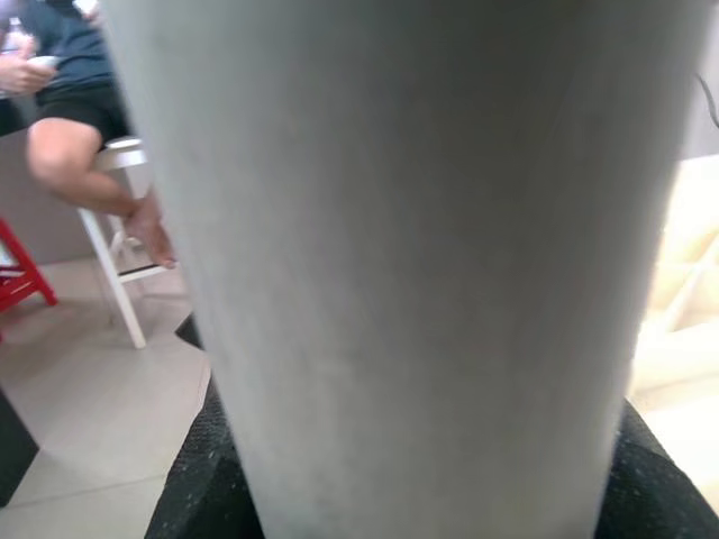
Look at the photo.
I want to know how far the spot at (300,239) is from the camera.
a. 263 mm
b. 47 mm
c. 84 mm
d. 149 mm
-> b. 47 mm
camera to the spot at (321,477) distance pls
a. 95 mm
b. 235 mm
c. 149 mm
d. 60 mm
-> d. 60 mm
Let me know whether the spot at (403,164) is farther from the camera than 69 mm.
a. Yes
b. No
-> b. No
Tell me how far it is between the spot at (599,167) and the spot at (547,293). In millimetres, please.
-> 13 mm
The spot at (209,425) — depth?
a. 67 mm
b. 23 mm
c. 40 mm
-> a. 67 mm
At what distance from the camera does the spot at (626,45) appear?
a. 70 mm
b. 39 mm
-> b. 39 mm
